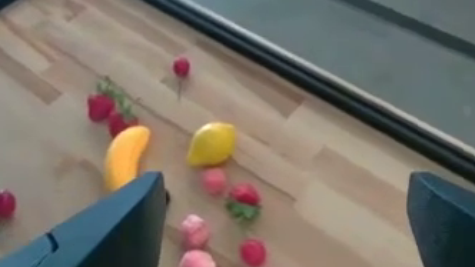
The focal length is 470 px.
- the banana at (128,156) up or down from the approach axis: Down.
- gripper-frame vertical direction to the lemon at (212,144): Down.
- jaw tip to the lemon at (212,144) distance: 0.384m.
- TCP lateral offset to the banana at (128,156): 0.145m left.
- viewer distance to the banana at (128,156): 0.490m.
